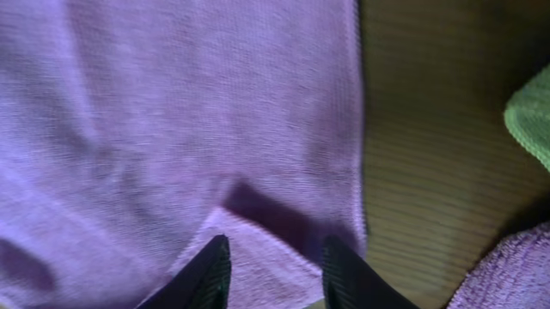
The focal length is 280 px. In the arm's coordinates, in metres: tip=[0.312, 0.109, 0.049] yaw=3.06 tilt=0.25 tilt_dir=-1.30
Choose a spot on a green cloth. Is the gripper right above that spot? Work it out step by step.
Green cloth: pixel (528, 110)
Spot straight below the gripper: (282, 195)
Offset right in the picture ~ 0.102 m
Offset up in the picture ~ 0.049 m
Picture right, in the arm's axes = (cos(yaw), sin(yaw)) = (cos(3.06), sin(3.06)) = (-0.997, 0.082)
Picture up, in the arm's axes = (-sin(yaw), cos(yaw)) = (-0.082, -0.997)
Move = offset right * picture right + offset up * picture up = 0.102 * (-0.997, 0.082) + 0.049 * (-0.082, -0.997) = (-0.106, -0.040) m
New position = tip + move = (0.312, 0.109) + (-0.106, -0.040) = (0.206, 0.069) m
Distance to move = sqrt((-0.106)**2 + (-0.040)**2) = 0.113 m
Lined up (within 0.02 m)? 0.113 >= 0.02, so no
